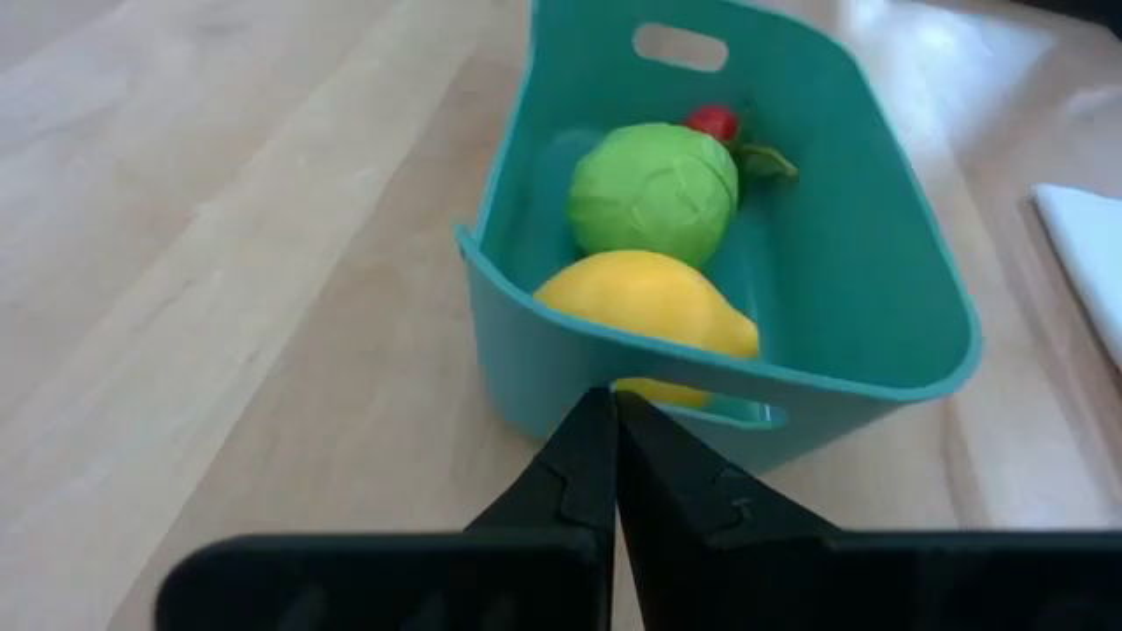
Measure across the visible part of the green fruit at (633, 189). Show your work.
Actual span ≈ 4.9 cm
Opposite edges: (573, 181), (736, 203)
Span in pixels = √((736 - 573)² + (203 - 181)²) = 164 px
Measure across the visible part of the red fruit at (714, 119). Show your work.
Actual span ≈ 1.7 cm
Opposite edges: (694, 111), (738, 130)
Span in pixels = √((738 - 694)² + (130 - 111)²) = 48 px
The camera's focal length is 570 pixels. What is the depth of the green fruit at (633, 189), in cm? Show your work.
Depth = focal length × actual span / span in pixels = 570 × 4.9 / 164 = 17.0 cm
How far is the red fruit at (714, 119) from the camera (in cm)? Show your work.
Depth = focal length × actual span / span in pixels = 570 × 1.7 / 48 = 20.2 cm
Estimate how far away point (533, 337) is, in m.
0.104
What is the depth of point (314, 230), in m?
0.177
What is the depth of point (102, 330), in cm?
14.3
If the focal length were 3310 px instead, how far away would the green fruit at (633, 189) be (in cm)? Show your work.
Depth = focal length × actual span / span in pixels = 3310 × 4.9 / 164 = 98.9 cm
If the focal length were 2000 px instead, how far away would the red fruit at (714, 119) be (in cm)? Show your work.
Depth = focal length × actual span / span in pixels = 2000 × 1.7 / 48 = 70.8 cm
